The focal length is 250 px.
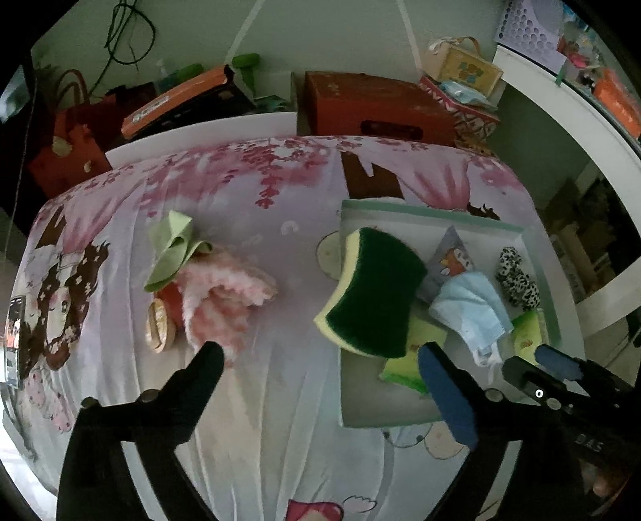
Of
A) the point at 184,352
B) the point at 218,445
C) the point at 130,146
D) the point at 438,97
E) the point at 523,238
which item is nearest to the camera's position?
the point at 218,445

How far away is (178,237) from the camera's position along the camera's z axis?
187mm

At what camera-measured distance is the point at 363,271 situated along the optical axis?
0.592 ft

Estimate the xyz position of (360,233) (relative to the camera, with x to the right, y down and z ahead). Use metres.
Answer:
(0.033, -0.033, 0.191)

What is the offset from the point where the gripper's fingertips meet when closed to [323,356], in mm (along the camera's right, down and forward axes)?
(4, 38, 85)

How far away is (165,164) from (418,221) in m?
0.409

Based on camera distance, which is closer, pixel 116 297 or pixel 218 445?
pixel 218 445

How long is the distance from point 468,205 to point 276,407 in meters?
0.374

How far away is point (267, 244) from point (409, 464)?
0.890 ft

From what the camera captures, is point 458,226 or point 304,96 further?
point 304,96

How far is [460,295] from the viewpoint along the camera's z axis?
20.0 cm

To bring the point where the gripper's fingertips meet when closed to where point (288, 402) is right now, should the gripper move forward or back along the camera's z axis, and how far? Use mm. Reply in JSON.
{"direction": "forward", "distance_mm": 63}

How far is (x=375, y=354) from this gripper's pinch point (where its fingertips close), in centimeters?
6.6

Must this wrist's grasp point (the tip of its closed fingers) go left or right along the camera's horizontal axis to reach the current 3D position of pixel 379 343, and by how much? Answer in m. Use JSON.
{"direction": "right", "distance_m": 0.045}

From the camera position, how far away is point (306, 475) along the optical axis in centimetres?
16.1

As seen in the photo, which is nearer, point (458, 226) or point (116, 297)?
point (116, 297)

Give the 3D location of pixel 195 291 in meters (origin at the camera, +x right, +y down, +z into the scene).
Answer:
(-0.102, 0.013, 0.185)

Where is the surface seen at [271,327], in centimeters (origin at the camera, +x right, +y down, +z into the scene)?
(-4.5, 4.9, 22.4)

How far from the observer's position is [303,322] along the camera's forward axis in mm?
229

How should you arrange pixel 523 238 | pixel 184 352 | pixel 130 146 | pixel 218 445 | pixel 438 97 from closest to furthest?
pixel 218 445
pixel 184 352
pixel 523 238
pixel 130 146
pixel 438 97

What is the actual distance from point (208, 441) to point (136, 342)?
126 mm

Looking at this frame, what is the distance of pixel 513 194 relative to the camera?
353 millimetres

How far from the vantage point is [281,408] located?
190 mm

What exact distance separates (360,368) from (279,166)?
28.7cm

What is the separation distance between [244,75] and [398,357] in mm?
690

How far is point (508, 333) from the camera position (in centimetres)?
16.7

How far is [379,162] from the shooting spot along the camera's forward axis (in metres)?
0.352
